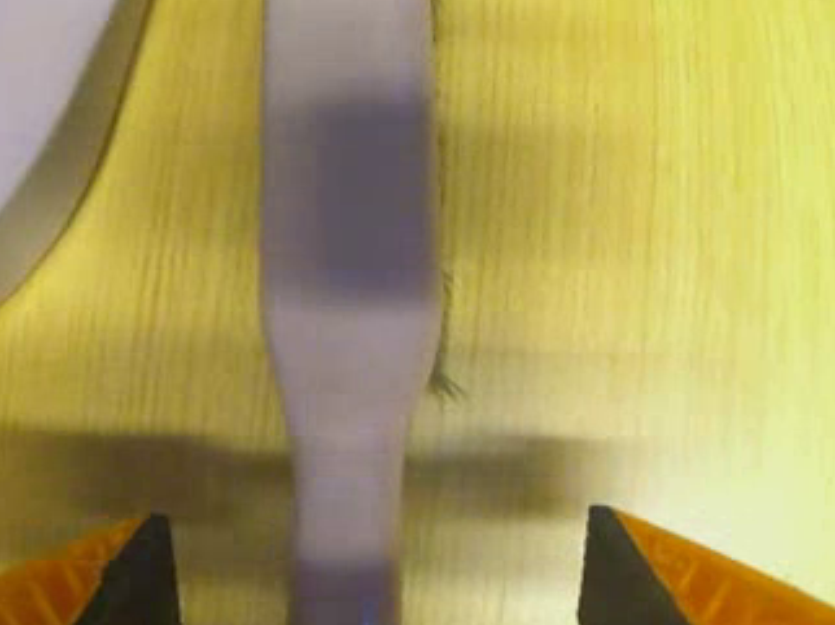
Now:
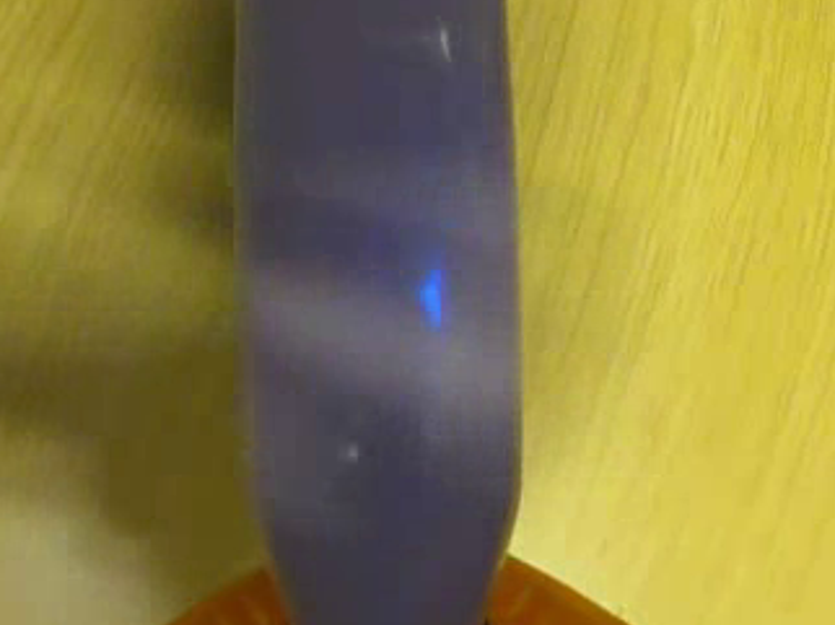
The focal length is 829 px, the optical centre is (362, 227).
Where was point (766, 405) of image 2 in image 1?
out of view
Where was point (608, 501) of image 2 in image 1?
out of view
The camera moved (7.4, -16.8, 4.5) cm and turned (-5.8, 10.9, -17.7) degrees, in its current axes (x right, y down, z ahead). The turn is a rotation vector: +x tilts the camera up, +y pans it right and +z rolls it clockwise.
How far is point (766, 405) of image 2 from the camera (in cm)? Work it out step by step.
In image 1: out of view, so can't triangulate
Depth ≈ 19.5 cm
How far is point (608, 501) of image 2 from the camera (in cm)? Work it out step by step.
In image 1: out of view, so can't triangulate
Depth ≈ 18.4 cm
